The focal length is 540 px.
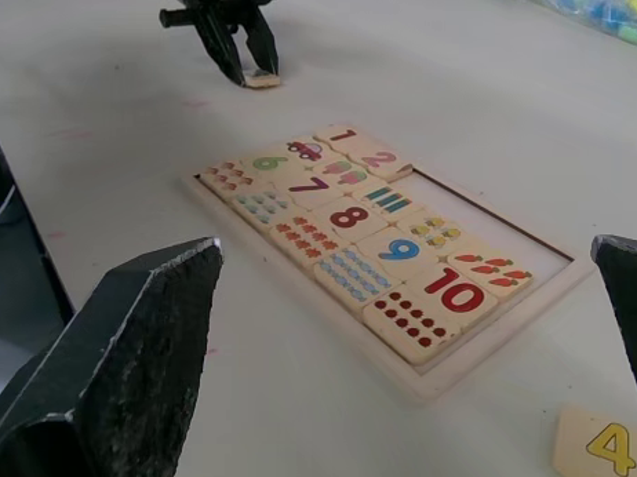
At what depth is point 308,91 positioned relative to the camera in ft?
1.423

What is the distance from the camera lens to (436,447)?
18.6 cm

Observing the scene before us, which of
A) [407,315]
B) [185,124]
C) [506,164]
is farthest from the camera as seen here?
[185,124]

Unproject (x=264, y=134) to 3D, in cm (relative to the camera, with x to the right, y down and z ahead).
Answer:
(-3.7, -7.1, 37.3)

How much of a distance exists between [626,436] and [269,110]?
12.19 inches

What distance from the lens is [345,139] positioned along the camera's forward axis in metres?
0.358

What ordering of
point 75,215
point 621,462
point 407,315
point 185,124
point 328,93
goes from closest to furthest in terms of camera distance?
point 621,462 < point 407,315 < point 75,215 < point 185,124 < point 328,93

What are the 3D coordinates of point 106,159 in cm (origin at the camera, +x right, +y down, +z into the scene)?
(-13.0, -4.9, 34.3)

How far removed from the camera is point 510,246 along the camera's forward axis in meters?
0.273

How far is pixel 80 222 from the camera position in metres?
0.289

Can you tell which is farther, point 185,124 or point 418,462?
point 185,124

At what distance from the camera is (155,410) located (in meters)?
0.073

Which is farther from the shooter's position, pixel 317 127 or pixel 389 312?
pixel 317 127

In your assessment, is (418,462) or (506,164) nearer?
(418,462)

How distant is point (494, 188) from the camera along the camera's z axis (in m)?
0.319

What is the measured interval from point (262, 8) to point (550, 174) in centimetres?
42.7

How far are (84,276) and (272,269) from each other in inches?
3.35

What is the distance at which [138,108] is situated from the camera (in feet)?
1.323

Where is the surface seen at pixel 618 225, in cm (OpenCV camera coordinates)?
(16.7, -0.7, 28.9)

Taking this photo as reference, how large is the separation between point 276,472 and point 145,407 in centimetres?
12.3

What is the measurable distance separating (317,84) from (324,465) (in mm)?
332

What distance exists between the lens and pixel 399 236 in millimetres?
274

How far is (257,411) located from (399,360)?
58 millimetres
